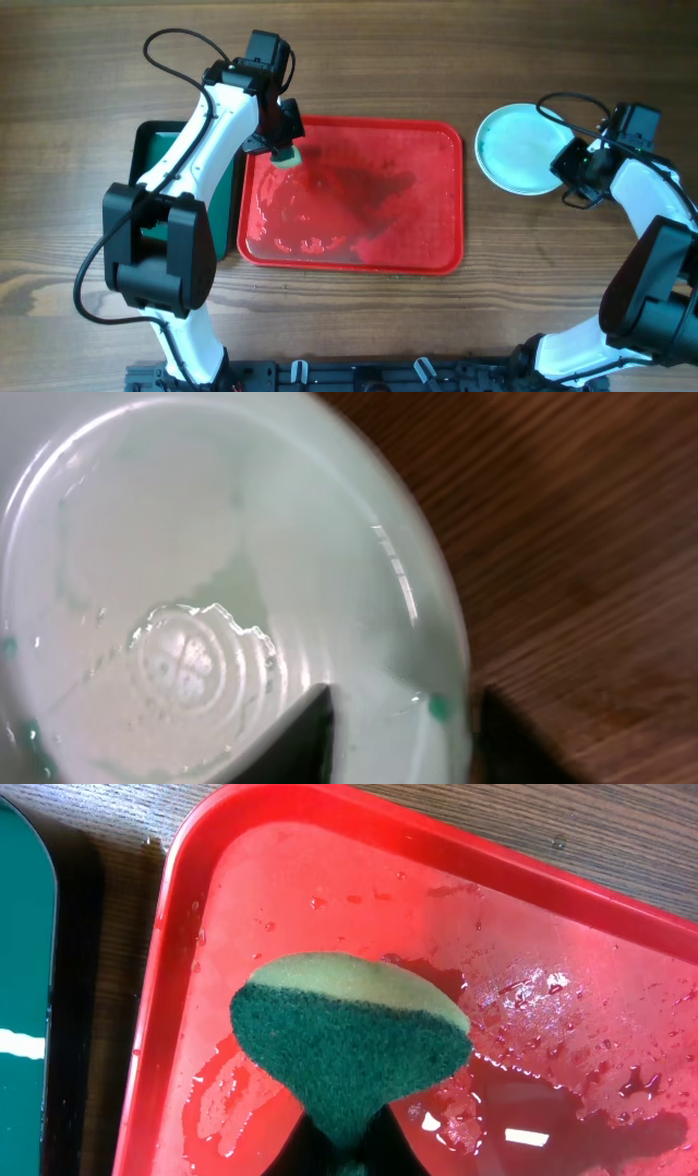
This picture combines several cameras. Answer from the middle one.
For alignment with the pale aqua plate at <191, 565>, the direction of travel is left.
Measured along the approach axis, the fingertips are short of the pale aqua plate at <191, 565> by 42 millimetres.
